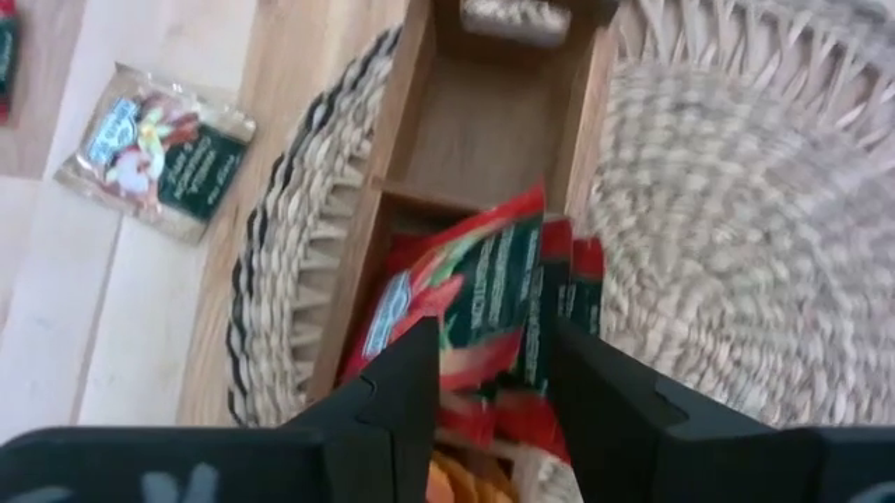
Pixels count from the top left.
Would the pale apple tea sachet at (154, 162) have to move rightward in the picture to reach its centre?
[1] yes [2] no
[1] yes
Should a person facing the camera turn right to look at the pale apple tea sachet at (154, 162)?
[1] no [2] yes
[2] yes
